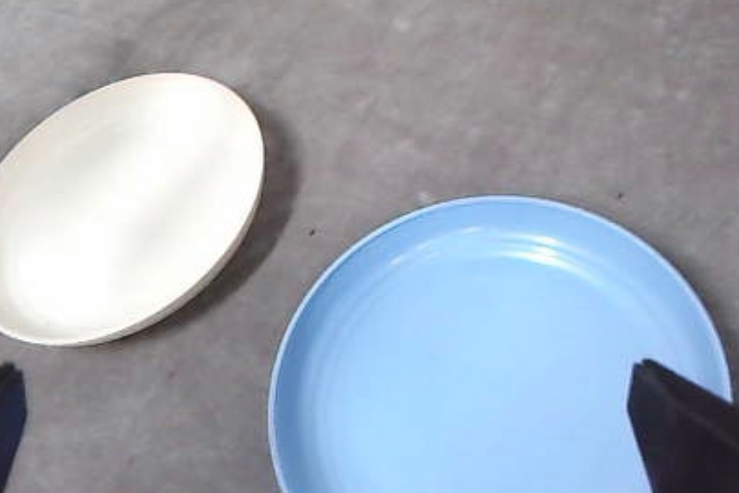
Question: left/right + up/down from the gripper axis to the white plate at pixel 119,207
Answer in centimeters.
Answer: Left 13.2 cm / down 12.7 cm

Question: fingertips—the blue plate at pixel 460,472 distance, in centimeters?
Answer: 26.4 cm

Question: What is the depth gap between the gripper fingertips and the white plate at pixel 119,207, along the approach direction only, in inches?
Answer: 15.0 in

